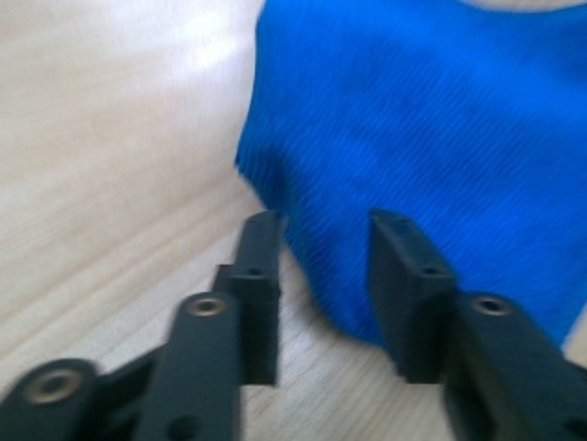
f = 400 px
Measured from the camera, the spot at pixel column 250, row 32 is 21.5 centimeters away.
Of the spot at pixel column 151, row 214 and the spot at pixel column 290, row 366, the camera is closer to the spot at pixel column 290, row 366.
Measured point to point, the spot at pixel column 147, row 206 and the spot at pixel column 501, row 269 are 12.7 centimeters apart.
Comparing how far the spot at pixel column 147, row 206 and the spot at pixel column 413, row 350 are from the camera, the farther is the spot at pixel column 147, row 206.
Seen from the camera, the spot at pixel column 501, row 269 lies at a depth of 13.1 centimeters.
